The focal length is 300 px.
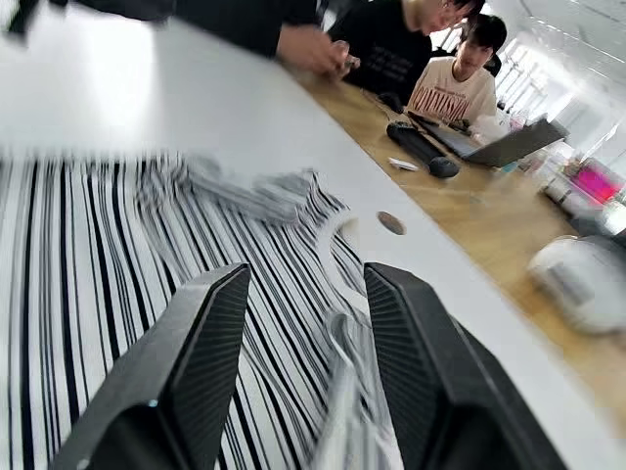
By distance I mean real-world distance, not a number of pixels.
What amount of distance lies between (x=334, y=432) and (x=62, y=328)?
167 millimetres

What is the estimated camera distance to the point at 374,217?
1.372 feet

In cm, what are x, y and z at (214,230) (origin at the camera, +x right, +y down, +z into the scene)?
(-8.5, -1.9, 25.9)

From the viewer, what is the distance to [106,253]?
201mm

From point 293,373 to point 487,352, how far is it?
0.16m

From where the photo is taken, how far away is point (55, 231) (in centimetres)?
19.6

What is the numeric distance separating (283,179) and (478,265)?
342mm

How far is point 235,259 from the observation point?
0.25 meters

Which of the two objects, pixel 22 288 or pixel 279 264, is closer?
pixel 22 288

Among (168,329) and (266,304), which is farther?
(266,304)

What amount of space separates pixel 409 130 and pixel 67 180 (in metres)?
0.75

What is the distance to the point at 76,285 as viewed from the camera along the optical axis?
0.18 m

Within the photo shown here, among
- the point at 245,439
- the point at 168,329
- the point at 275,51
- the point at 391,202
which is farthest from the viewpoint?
the point at 275,51

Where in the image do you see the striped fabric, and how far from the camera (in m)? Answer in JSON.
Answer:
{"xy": [99, 255], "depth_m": 0.198}

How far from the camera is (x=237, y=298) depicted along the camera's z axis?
0.09 m

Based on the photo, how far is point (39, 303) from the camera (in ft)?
0.54

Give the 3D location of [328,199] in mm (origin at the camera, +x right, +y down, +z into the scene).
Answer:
(21, -69, 390)

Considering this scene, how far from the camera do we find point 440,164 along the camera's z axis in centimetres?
70.3
